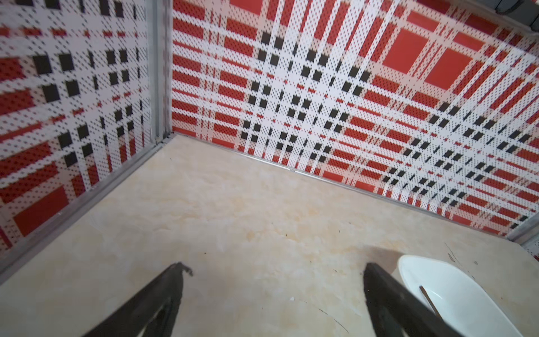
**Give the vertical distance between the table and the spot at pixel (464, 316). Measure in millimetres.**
18 mm

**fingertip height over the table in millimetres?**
185 mm

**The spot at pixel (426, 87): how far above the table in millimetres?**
291 mm

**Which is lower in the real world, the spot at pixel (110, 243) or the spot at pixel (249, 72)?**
the spot at pixel (110, 243)

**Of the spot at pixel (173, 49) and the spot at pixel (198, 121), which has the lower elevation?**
the spot at pixel (198, 121)

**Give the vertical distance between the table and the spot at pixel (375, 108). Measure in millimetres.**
211 mm

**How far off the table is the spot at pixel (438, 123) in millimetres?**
230 mm

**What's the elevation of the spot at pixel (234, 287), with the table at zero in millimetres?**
0 mm

